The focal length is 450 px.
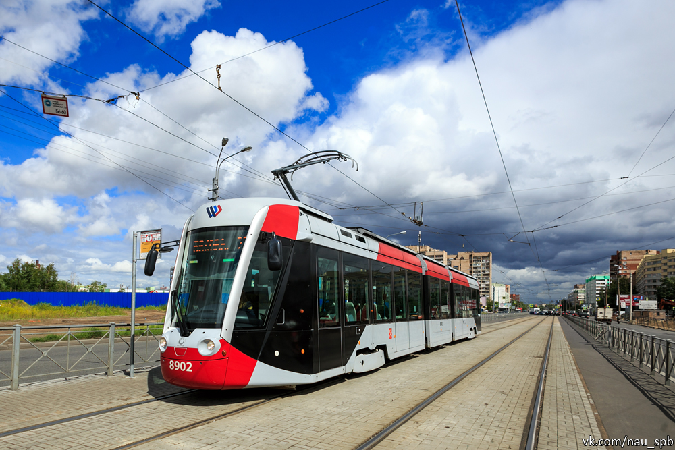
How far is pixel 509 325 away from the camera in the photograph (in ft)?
142

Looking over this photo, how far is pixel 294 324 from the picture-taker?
782 cm

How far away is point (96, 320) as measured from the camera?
121 ft

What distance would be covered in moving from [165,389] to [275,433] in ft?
12.6

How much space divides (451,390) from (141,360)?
897cm

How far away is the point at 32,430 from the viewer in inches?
224

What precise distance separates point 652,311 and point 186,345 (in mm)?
92442

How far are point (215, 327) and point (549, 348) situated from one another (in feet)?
54.9

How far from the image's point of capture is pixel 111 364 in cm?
1004

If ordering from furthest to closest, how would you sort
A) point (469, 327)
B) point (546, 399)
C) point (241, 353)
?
point (469, 327), point (546, 399), point (241, 353)

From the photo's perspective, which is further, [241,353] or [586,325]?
[586,325]

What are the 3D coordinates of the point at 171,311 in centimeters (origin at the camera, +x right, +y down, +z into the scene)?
(-280, 146, 756)

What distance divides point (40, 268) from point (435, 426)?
82.7 m

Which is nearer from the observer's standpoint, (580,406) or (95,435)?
(95,435)

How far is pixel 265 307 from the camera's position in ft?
24.4

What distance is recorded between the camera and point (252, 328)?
23.6 feet

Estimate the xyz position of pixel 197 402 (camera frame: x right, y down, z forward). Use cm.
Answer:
(-233, 295, 743)

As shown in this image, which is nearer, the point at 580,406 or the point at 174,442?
the point at 174,442

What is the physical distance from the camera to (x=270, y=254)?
6891mm

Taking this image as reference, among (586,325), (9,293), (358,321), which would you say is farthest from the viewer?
(9,293)

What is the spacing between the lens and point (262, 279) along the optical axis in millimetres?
7473

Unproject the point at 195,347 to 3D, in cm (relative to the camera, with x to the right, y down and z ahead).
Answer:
(-219, 188, 688)

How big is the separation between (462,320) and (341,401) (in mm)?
14475
